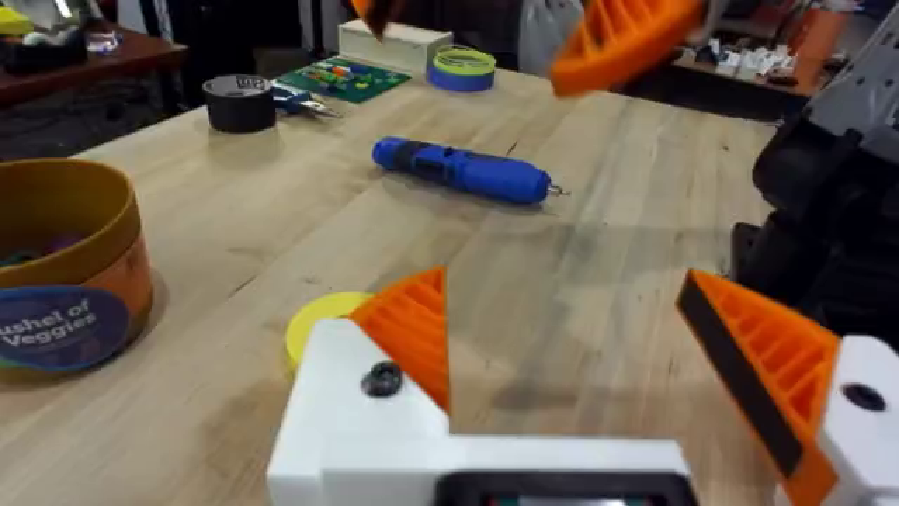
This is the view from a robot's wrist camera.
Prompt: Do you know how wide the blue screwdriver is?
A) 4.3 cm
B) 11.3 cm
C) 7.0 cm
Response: A

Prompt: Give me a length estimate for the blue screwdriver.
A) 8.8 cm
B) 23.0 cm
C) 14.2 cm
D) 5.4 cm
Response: B

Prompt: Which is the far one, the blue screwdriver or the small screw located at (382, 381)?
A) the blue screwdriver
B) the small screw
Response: A

